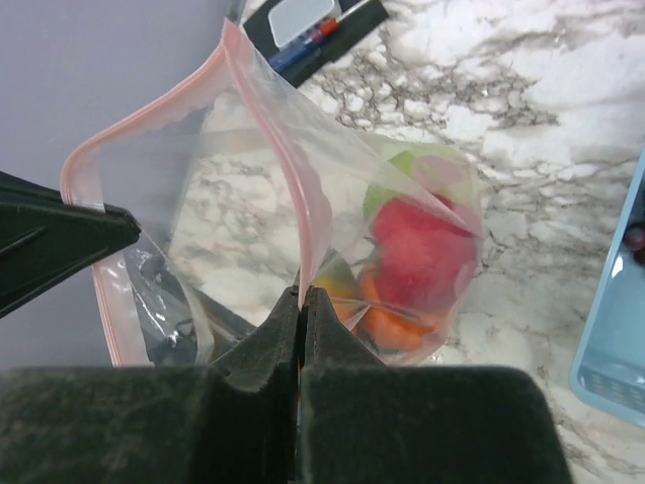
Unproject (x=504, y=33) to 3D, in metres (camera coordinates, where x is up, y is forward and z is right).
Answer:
(0.244, 0.460, 0.214)

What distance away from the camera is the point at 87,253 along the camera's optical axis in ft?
0.60

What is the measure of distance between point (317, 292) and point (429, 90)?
1.459 feet

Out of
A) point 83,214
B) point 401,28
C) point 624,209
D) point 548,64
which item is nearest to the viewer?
point 83,214

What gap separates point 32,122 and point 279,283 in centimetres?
41.8

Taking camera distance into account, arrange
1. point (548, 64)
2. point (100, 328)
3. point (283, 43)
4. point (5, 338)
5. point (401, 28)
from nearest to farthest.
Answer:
point (548, 64)
point (401, 28)
point (283, 43)
point (5, 338)
point (100, 328)

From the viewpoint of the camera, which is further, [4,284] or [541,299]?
[541,299]

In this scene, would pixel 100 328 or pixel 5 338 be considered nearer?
pixel 5 338

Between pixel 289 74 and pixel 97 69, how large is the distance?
29.2cm

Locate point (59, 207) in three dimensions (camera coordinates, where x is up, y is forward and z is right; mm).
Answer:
(15, 170, -114)

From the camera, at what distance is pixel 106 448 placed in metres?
0.03

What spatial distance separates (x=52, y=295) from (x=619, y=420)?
792 millimetres

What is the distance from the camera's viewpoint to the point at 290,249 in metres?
0.59

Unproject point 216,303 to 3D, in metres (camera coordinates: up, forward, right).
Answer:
(-0.103, 0.666, -0.178)

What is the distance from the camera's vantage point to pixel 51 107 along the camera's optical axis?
0.57 metres

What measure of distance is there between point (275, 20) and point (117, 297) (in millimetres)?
544

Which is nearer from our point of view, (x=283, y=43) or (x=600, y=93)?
(x=600, y=93)

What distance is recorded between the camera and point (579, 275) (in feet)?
1.30

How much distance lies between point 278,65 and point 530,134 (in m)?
0.36

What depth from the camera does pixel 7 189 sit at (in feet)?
0.55

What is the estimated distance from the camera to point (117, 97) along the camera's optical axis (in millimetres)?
638

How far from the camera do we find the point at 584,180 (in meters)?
0.40

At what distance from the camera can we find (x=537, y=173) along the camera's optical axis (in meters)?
0.43
